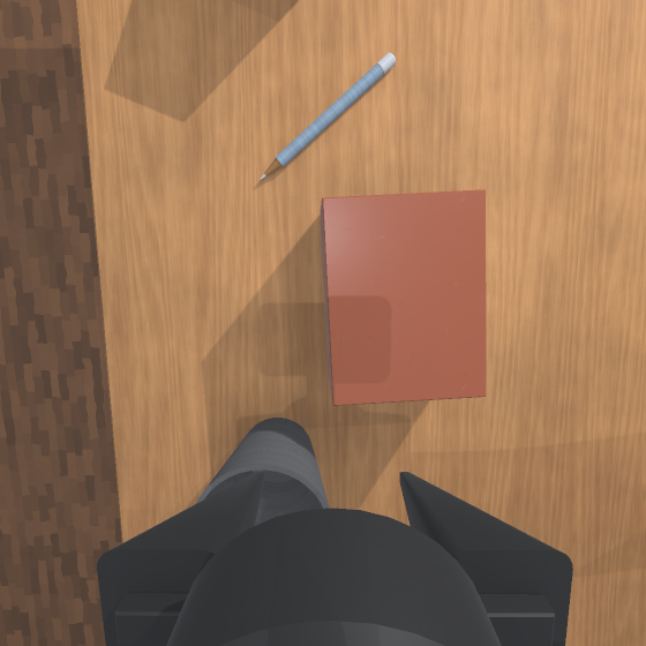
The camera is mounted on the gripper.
Question: If you measured from the camera, how much farther would the surface at (30, 45) be than the surface at (399, 374) in millimeters?
Answer: approximately 758 mm

Question: Now determine: the surface at (403, 270) or the pen at (331, 113), which is farther from the camera?
Answer: the pen at (331, 113)

Question: Work out how far the surface at (109, 352) is from the camera's viewpoint. Give it in millimeters.
Answer: approximately 323 mm

Question: Please tell me whether the box at (405, 295) or the surface at (31, 162) is farther from the camera.
Answer: the surface at (31, 162)

